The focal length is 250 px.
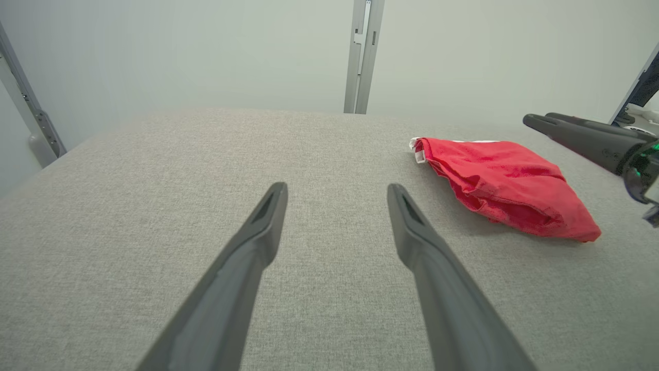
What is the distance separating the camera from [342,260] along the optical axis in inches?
8.82

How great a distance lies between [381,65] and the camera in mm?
764

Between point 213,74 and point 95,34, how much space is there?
0.335 meters

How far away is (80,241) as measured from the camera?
0.718 ft

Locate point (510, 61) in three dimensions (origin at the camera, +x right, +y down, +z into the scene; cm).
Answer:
(57.3, -36.4, 77.2)

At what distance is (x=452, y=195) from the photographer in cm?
30.2

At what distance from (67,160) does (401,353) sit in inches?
18.60

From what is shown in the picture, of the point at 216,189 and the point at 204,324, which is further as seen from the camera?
the point at 216,189

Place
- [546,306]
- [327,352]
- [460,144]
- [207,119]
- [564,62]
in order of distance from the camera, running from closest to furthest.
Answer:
[327,352], [546,306], [460,144], [207,119], [564,62]

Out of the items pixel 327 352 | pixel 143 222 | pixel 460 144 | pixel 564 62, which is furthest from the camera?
pixel 564 62

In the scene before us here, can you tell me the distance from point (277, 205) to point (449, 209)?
0.246m

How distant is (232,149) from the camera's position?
1.157ft

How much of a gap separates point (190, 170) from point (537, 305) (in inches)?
15.14

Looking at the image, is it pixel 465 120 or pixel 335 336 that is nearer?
pixel 335 336

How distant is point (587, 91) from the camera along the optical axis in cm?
83.9

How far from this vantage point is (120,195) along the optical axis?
26.7 centimetres

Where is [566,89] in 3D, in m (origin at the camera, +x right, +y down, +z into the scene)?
(0.821, -0.301, 0.832)

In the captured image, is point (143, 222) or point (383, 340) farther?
point (143, 222)

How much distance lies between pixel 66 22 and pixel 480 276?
3.598ft

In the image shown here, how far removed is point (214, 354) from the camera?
5.1 cm

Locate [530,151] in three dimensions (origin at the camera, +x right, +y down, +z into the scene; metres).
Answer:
(0.267, -0.033, 0.326)

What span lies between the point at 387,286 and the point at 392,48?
720 millimetres

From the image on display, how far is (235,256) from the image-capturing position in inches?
2.73
